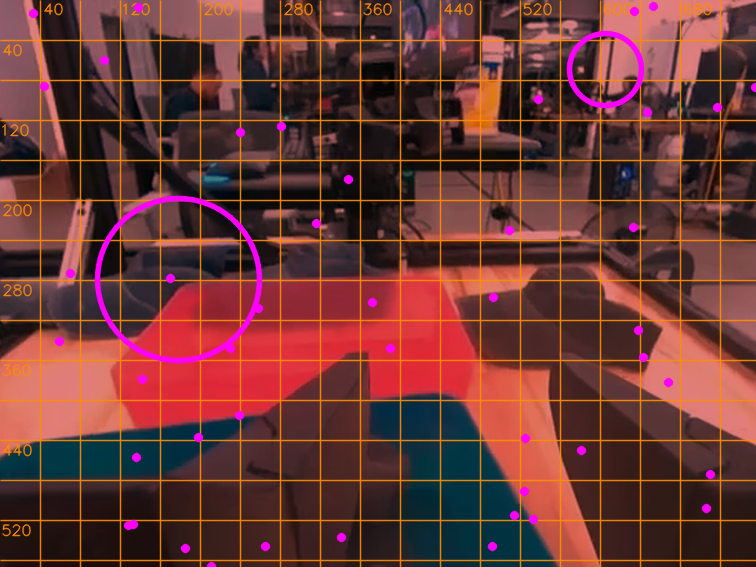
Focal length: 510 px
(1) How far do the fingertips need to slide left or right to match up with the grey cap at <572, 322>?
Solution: 142 millimeters to the right or so.
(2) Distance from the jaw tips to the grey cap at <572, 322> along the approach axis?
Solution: Around 360 millimeters forward.
